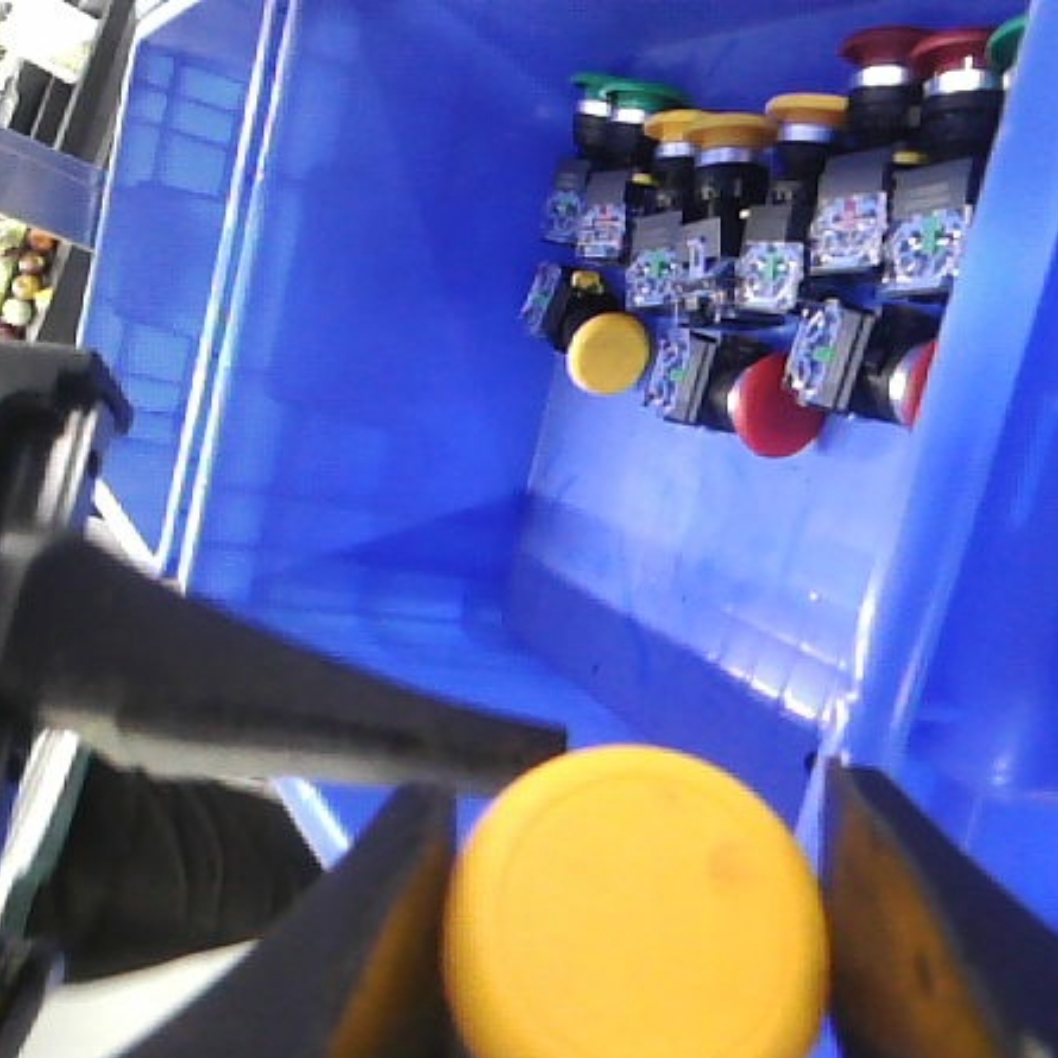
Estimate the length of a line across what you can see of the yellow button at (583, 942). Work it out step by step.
Physical size ≈ 3.5 cm
Edge pixels: (445, 942), (823, 942)
Size in the image = 823 − 445 = 378 px
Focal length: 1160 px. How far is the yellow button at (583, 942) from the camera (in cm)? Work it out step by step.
Distance from the camera = focal length × physical size / size in the image = 1160 × 3.5 / 378 = 10.7 cm
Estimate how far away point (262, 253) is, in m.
0.482
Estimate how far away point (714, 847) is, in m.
0.111
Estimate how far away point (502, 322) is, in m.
0.536
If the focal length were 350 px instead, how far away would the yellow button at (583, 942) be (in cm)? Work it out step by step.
Distance from the camera = focal length × physical size / size in the image = 350 × 3.5 / 378 = 3.2 cm
